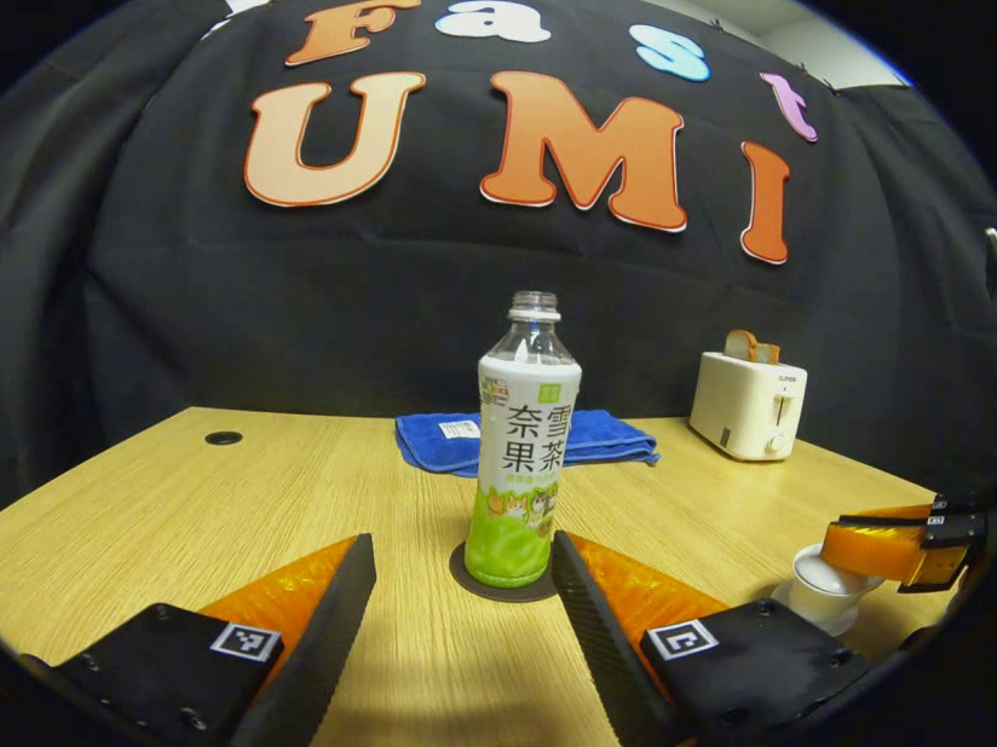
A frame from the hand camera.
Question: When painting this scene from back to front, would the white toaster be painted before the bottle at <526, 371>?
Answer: yes

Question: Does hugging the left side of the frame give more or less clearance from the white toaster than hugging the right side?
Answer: more

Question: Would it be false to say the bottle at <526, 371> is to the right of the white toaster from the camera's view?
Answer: yes

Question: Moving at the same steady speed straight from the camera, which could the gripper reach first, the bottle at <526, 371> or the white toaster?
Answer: the bottle

